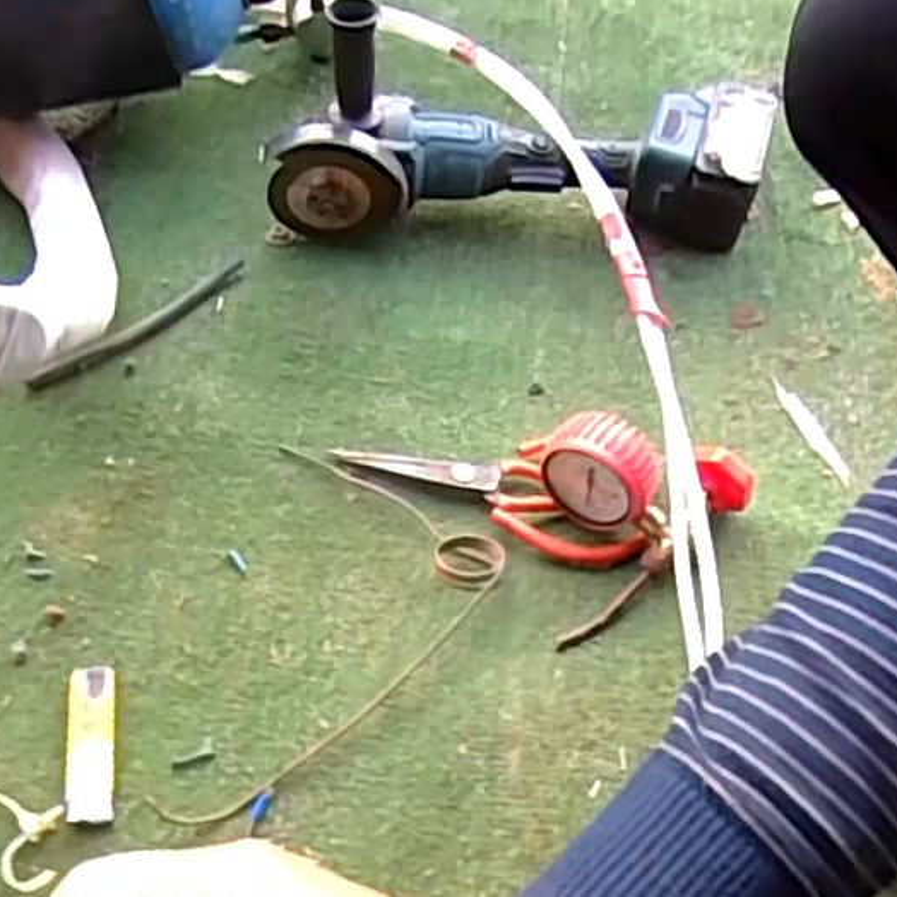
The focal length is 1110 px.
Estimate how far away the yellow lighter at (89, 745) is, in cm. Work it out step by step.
Edge pixels: (92, 666), (87, 826)
Actual size ≈ 8.5 cm
Size in the image = sqrt((92 - 87)^2 + (826 - 666)^2) = 160 px
Depth = focal length * actual size / size in the image = 1110 * 8.5 / 160 = 59.0 cm
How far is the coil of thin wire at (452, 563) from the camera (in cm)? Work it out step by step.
Edge pixels: (329, 460), (191, 828)
Actual size ≈ 21.8 cm
Size in the image = sqrt((329 - 191)^2 + (828 - 460)^2) = 393 px
Depth = focal length * actual size / size in the image = 1110 * 21.8 / 393 = 61.6 cm
